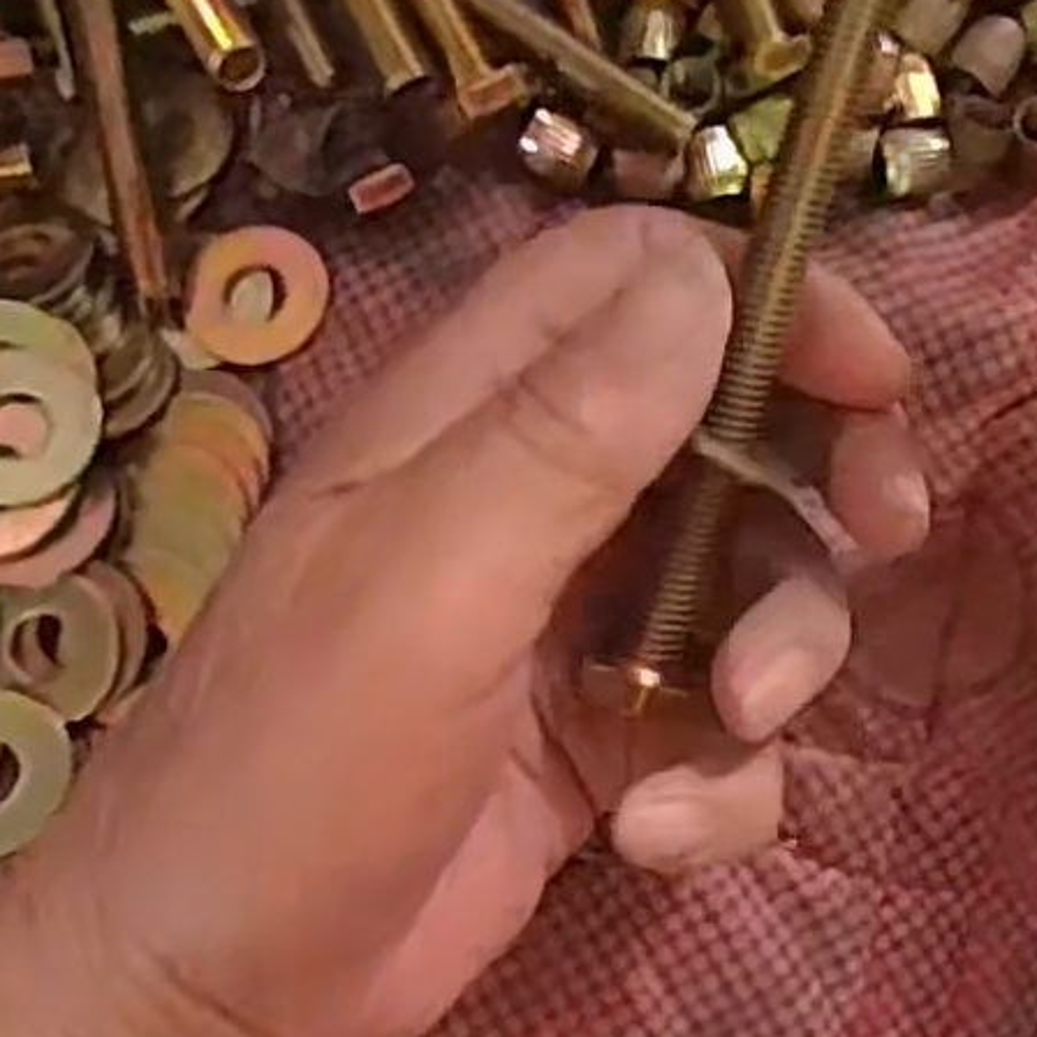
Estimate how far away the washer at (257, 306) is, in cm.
24.4
